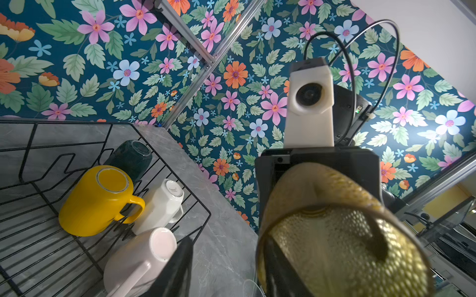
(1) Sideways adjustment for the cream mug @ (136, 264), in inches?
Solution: Looks like 5.4 inches left.
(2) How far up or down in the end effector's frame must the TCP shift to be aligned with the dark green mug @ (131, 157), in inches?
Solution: Move the gripper 3.4 inches down.
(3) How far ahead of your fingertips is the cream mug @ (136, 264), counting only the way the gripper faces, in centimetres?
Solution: The cream mug @ (136, 264) is 8.5 centimetres ahead.
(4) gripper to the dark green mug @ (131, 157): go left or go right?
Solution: Left!
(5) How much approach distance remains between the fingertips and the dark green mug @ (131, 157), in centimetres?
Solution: Roughly 24.7 centimetres ahead of the tips.
